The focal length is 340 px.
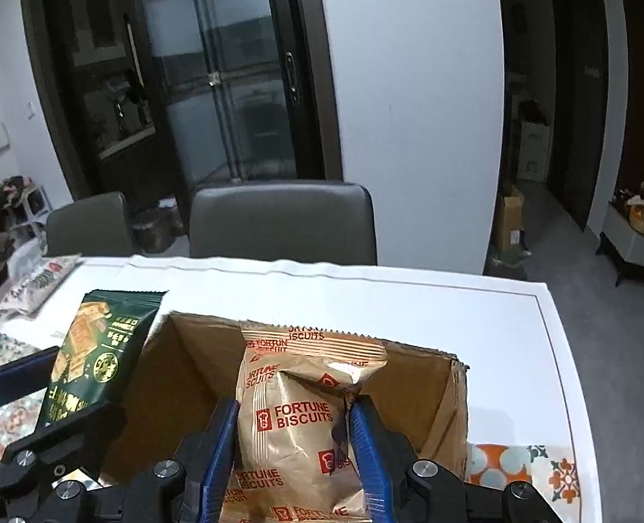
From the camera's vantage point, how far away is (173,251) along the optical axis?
2204 millimetres

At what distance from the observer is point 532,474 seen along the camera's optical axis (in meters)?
0.244

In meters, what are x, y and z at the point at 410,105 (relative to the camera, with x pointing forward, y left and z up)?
(1.080, -0.313, 0.554)

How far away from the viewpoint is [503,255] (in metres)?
1.311

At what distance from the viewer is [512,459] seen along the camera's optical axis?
0.866ft

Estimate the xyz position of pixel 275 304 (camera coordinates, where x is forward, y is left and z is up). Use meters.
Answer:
(0.503, 0.070, -0.064)

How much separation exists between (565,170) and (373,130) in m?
2.338

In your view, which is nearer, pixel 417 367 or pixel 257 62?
pixel 417 367

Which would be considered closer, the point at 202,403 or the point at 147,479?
the point at 147,479

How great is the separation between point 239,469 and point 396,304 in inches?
16.16

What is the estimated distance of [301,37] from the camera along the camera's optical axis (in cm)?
108.5

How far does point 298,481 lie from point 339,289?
1.423 ft

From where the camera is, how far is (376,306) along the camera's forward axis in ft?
1.579

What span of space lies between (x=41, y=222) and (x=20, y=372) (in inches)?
85.55

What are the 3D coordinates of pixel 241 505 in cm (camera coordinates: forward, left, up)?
(9.3, 2.7, -8.3)

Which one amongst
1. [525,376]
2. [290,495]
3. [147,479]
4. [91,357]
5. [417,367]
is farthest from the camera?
[525,376]

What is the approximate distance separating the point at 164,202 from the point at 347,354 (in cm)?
256.7

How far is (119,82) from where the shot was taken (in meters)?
2.358

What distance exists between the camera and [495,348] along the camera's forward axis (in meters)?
0.391

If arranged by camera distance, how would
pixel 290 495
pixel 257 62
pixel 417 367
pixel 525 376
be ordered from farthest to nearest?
pixel 257 62, pixel 525 376, pixel 417 367, pixel 290 495

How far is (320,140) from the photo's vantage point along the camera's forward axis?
1.299 m

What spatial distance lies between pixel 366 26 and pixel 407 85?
0.251 metres

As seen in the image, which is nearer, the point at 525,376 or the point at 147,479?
the point at 147,479
